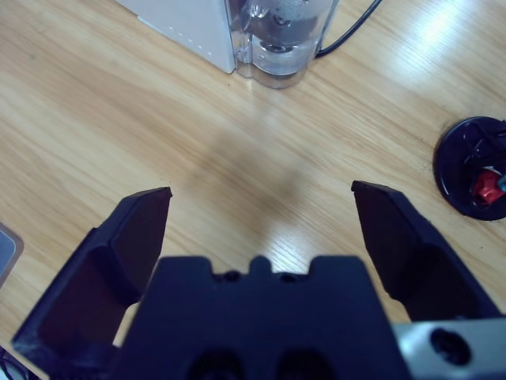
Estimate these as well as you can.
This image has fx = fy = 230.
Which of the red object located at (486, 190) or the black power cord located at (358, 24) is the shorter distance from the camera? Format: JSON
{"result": "red object"}
